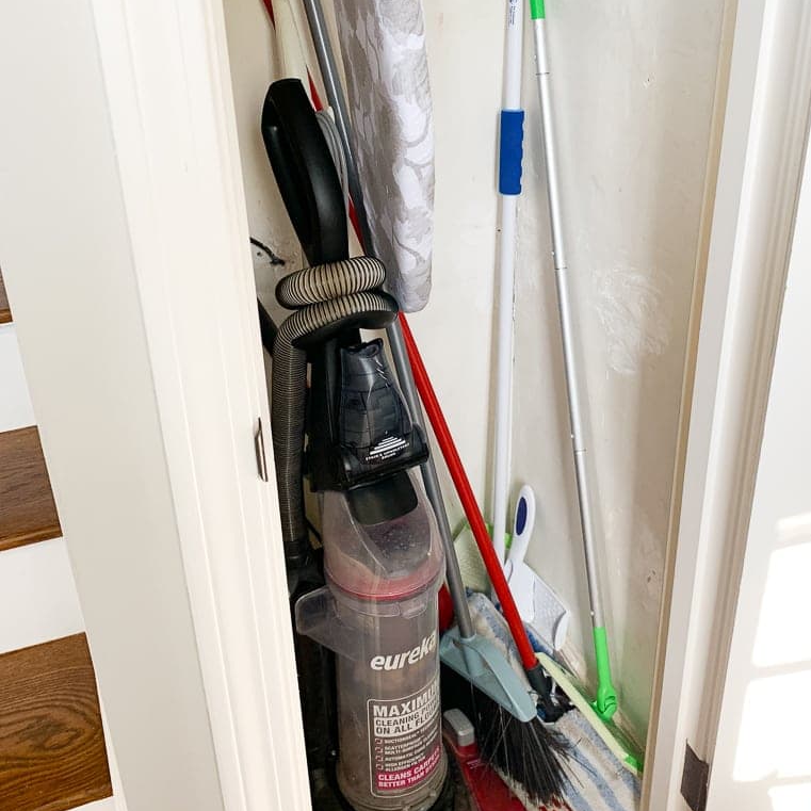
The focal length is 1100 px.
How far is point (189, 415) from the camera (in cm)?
82.2
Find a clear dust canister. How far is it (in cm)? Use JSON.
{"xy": [383, 646], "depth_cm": 124.3}
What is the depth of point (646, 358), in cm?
127.0
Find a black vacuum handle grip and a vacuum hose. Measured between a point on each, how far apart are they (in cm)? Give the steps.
Black vacuum handle grip: at (305, 173), depth ≈ 112.9 cm
Vacuum hose: at (290, 369), depth ≈ 115.4 cm
Offset in the image plane ≈ 20.4 cm
Depth offset = 115.4 − 112.9 = 2.5 cm
Distance = √(offset in the image plane² + depth offset²) = √(20.4² + 2.5²) = 20.6 cm
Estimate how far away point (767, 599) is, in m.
1.059
